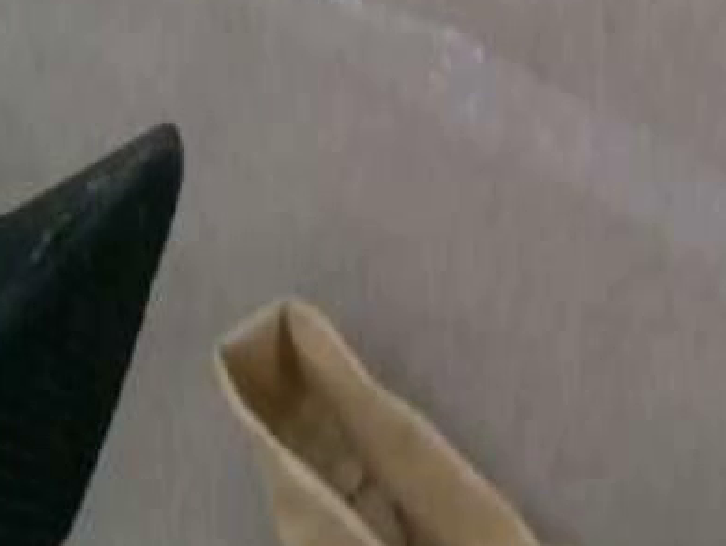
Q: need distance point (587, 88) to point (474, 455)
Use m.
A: About 0.181 meters.
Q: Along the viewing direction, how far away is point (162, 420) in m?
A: About 0.463 meters.
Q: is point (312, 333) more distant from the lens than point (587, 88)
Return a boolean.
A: False
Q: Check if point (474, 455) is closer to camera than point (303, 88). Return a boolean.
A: True
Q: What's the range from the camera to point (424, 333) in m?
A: About 0.470 meters.
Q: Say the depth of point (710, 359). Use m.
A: About 0.458 meters.
